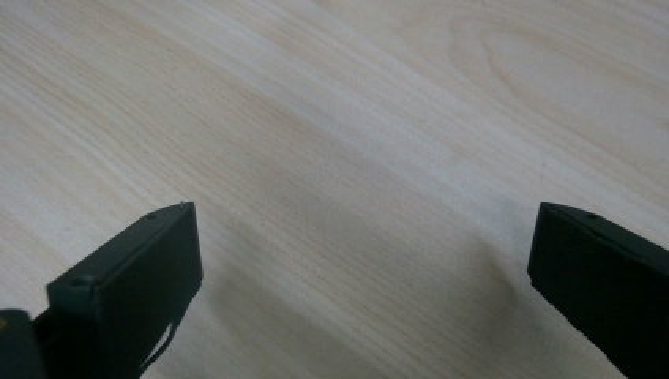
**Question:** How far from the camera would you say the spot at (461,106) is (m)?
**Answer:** The camera is separated from the spot at (461,106) by 0.122 m.

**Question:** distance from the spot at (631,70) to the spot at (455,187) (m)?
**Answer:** The real-world distance between the spot at (631,70) and the spot at (455,187) is approximately 0.084 m.

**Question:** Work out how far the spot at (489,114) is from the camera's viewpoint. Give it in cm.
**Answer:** The spot at (489,114) sits 12.1 cm from the camera.

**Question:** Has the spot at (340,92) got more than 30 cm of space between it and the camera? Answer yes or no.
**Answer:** No

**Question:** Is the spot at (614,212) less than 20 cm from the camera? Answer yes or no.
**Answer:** Yes

